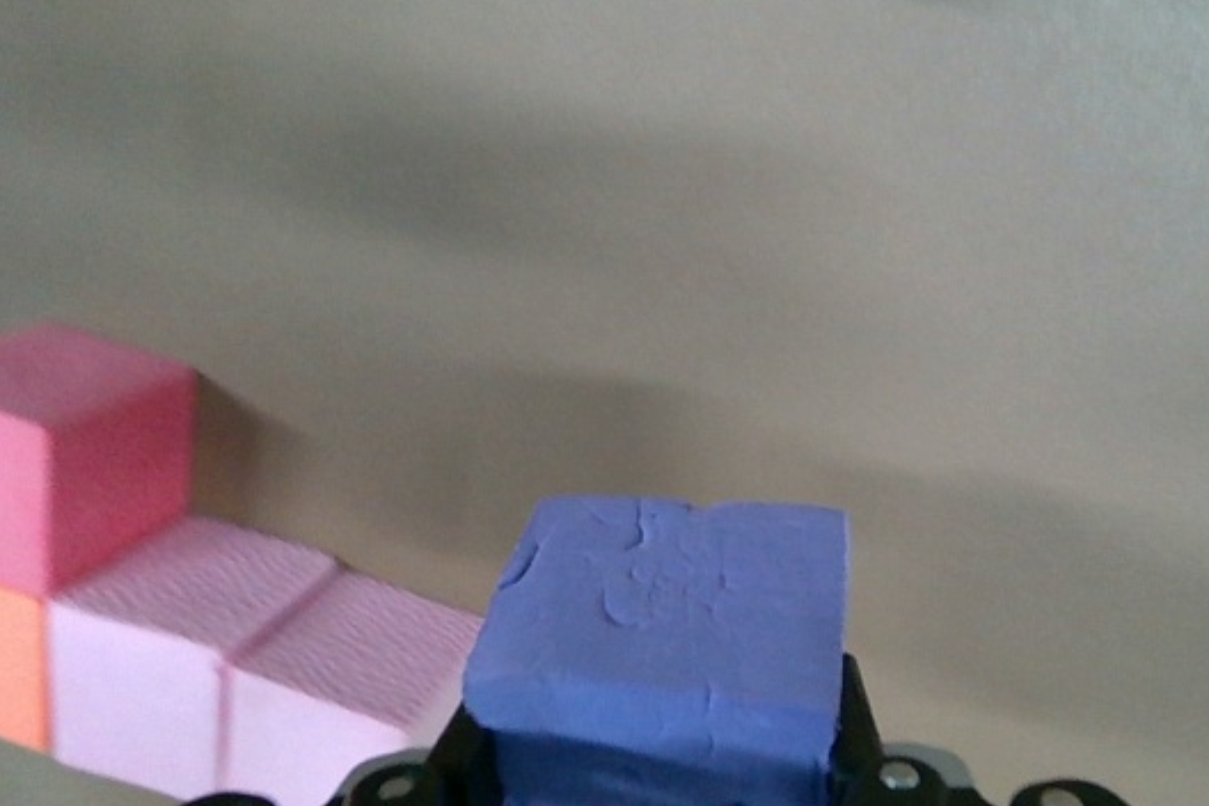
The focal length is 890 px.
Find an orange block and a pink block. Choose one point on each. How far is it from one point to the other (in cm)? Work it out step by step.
Orange block: pixel (19, 619), depth ≈ 27.3 cm
Pink block: pixel (90, 413), depth ≈ 27.0 cm
Offset across the image ≈ 6.8 cm
Depth offset = 27.3 - 27.0 = 0.3 cm
Straight-line distance = sqrt(offset across the image^2 + depth offset^2) = sqrt(6.8^2 + 0.3^2) = 6.8 cm
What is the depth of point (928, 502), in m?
0.272
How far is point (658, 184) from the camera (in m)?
0.258
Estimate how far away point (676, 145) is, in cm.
25.3
